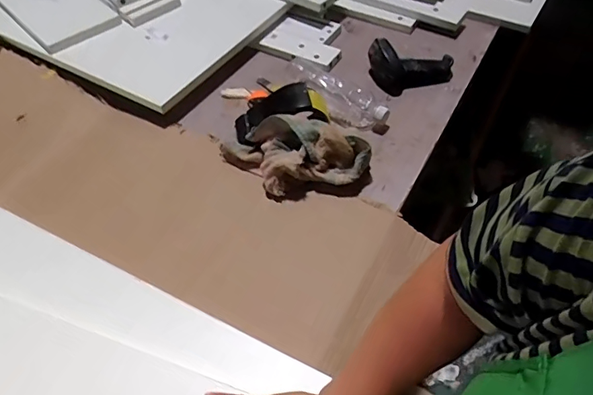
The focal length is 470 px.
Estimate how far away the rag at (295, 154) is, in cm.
72.7
